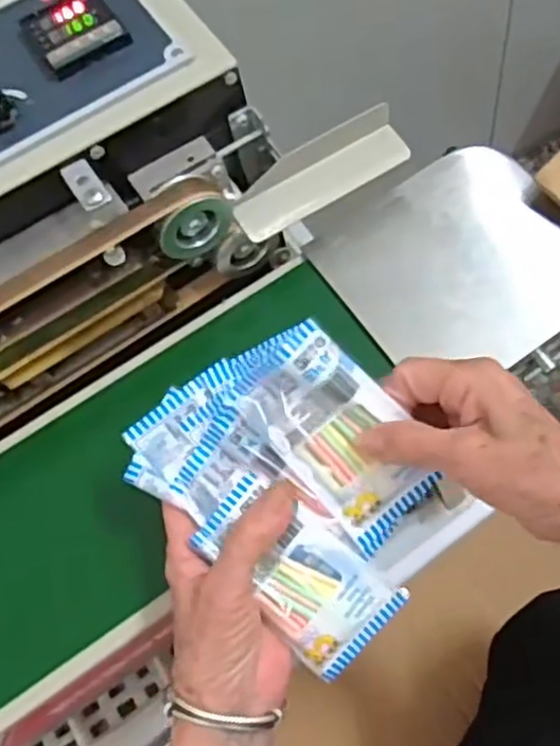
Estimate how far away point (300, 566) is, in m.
0.366
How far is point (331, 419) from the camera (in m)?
0.343
